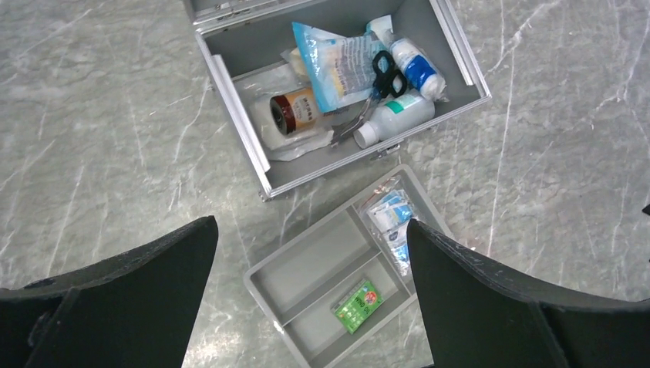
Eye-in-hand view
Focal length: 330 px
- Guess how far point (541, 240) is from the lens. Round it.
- It's roughly 19in from the lens.
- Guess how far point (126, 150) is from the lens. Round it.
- It's roughly 15in from the lens.
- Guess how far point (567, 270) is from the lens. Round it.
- It's roughly 19in from the lens.
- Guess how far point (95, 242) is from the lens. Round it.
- It's roughly 14in from the lens.
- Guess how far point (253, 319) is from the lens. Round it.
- It's roughly 15in from the lens.
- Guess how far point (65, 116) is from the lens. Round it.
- It's roughly 14in from the lens.
